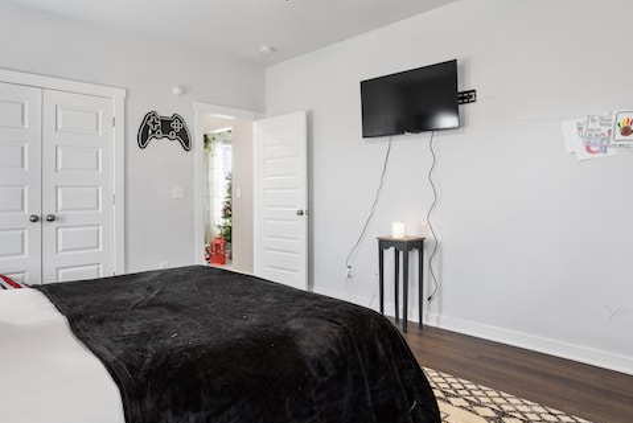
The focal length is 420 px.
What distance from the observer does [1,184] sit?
128 inches

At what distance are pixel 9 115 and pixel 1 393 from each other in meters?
3.18

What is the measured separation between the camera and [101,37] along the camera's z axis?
376cm

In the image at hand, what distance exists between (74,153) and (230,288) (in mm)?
2596

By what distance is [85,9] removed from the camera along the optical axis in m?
3.41

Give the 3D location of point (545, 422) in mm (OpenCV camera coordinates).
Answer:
(1117, 1031, 2171)

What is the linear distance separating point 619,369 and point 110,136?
4358 millimetres

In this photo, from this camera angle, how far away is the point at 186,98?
4.38m

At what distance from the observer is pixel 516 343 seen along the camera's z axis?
3.29 meters

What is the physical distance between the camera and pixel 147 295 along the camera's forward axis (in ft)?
5.95

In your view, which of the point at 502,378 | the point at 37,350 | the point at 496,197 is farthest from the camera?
the point at 496,197

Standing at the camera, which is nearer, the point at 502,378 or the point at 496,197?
the point at 502,378

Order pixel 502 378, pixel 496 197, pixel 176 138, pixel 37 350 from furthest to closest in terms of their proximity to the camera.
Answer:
pixel 176 138 > pixel 496 197 > pixel 502 378 > pixel 37 350

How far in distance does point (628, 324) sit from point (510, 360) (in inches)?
29.4

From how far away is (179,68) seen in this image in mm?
4298

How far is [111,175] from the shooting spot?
387 cm

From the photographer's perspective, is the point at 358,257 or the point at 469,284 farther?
the point at 358,257

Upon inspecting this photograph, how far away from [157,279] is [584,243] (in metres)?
2.78

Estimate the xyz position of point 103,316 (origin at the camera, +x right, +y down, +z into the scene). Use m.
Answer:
(-0.76, 0.38, 1.49)

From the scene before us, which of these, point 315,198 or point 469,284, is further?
point 315,198

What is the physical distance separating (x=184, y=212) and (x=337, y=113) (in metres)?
1.93

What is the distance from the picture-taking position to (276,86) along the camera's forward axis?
504cm

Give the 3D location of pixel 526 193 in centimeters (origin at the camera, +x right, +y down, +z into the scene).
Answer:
(156, -14, 323)
